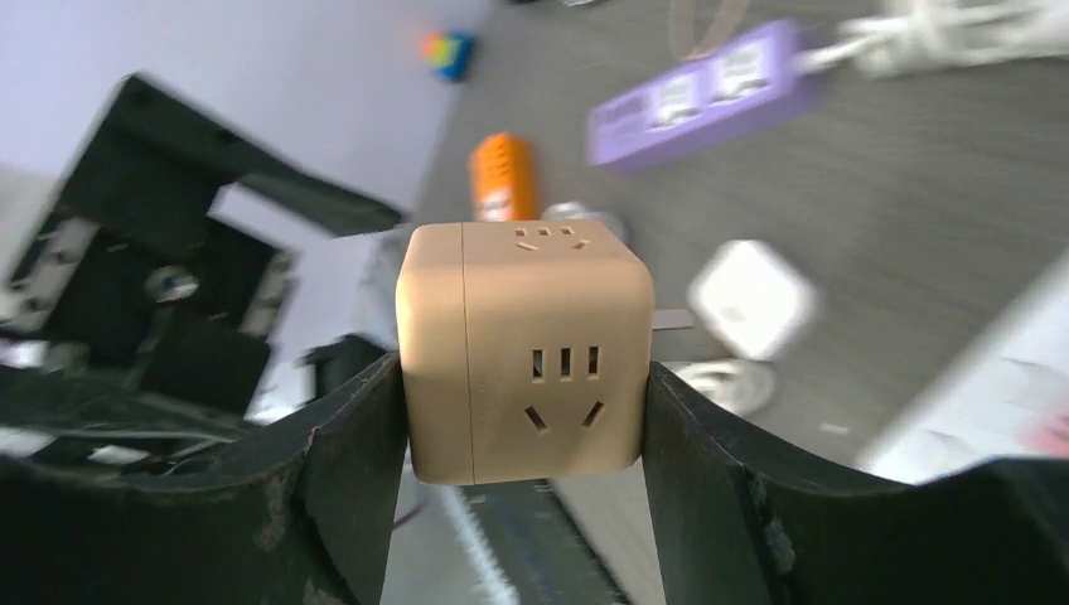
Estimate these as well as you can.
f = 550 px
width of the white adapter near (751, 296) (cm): 7.0
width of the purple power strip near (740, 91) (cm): 5.8
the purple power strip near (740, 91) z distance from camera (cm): 33.1
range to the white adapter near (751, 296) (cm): 32.4
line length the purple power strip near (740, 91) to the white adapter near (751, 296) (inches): 4.9
